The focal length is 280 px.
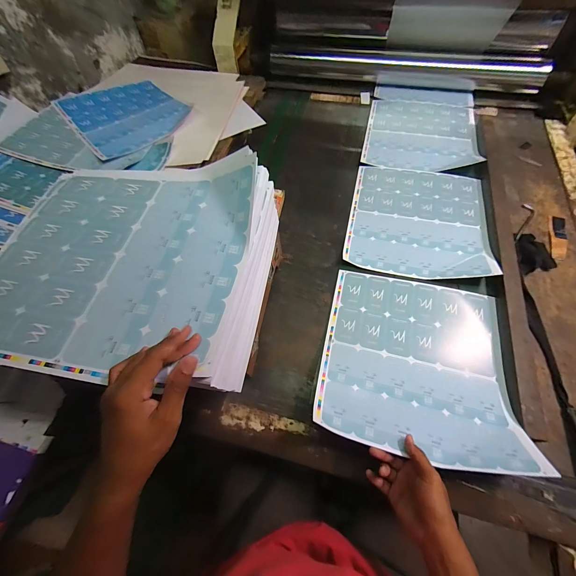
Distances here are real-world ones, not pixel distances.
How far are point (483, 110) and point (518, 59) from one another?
213mm

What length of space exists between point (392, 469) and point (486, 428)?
0.607 ft

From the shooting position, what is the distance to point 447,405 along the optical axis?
0.523 m

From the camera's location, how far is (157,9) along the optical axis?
1120 mm

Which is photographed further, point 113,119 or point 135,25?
point 135,25

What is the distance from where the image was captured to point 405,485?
43.6 cm

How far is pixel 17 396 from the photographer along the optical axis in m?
0.504

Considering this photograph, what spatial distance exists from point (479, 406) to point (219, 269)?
53.4 centimetres

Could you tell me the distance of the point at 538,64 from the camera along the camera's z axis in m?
0.971

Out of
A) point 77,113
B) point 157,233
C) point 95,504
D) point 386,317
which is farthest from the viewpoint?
point 77,113

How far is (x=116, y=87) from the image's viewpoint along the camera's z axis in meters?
1.008

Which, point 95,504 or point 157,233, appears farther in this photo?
point 157,233

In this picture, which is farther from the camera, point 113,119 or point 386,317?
point 113,119

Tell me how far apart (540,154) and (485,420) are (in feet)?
3.013

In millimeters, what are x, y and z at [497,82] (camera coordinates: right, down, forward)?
(778, -764, 1040)

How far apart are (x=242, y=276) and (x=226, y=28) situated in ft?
3.601

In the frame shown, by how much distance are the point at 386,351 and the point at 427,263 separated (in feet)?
0.874

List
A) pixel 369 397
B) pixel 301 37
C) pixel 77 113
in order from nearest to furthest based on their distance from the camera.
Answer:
1. pixel 369 397
2. pixel 77 113
3. pixel 301 37

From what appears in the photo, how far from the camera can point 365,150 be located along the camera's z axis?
0.937m

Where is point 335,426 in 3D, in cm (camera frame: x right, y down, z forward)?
(7.8, 22.9, 46.3)

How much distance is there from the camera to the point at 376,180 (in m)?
0.866

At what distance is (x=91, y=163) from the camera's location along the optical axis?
2.597ft

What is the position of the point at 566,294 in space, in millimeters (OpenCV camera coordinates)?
(649, 16, 653)
